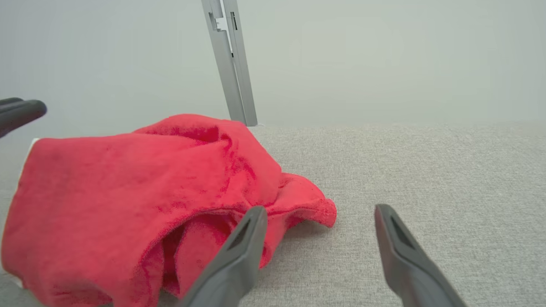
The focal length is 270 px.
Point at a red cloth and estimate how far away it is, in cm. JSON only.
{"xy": [131, 203], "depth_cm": 15.7}
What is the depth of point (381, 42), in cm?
60.5
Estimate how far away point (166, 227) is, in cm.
14.3
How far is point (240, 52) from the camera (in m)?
0.64
